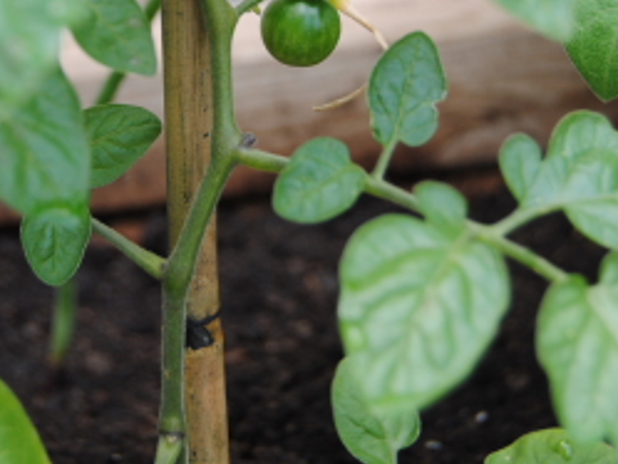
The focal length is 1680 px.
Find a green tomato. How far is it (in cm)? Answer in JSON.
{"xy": [301, 31], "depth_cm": 41.2}
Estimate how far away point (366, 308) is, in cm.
33.0
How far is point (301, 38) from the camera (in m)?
0.412
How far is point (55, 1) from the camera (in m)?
0.288
